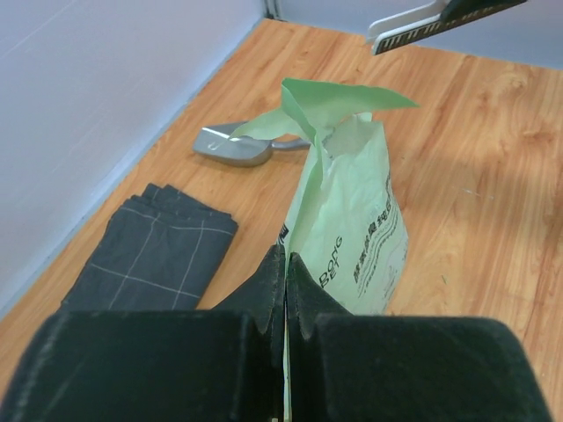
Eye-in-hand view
Which object has the greater depth, the spot at pixel 181,221 or the spot at pixel 172,334? Answer in a sentence. Answer: Between the spot at pixel 172,334 and the spot at pixel 181,221, the one that lies farther from the camera is the spot at pixel 181,221.
How far back from the lens is the spot at pixel 407,61? Answer in a sentence. Answer: The spot at pixel 407,61 appears at a camera distance of 63.6 centimetres.
Determine the distance from the spot at pixel 181,221 to the spot at pixel 172,334. Answer in a sentence. Answer: Measured point to point, the spot at pixel 181,221 and the spot at pixel 172,334 are 50.1 centimetres apart.
Check: the spot at pixel 483,53 nearer than 48 centimetres to camera? Yes or no? Answer: no
